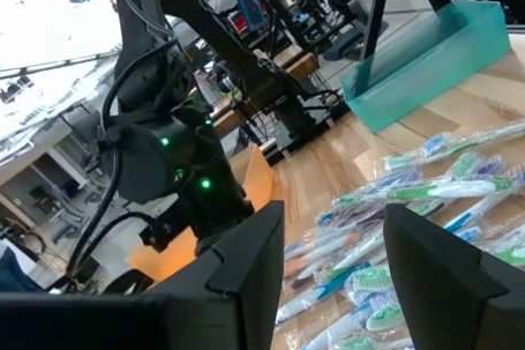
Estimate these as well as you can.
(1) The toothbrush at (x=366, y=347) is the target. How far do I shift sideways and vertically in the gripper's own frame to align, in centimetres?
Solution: Right: 3.4 centimetres, down: 17.0 centimetres
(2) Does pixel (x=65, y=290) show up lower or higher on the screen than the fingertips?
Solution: Lower
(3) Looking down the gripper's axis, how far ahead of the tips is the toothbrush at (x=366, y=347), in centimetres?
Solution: 11.7 centimetres
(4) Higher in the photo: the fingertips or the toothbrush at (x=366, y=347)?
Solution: The fingertips
